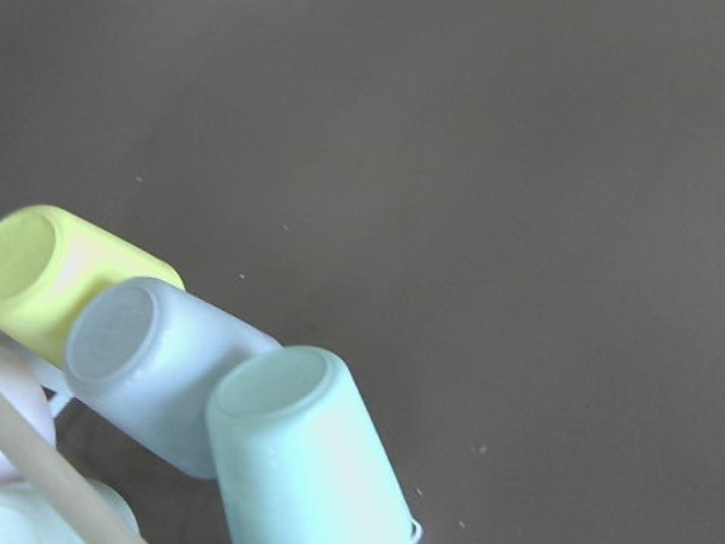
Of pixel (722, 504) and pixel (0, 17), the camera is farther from pixel (0, 17).
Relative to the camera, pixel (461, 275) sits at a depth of 44 cm.
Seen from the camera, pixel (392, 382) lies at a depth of 42 cm.
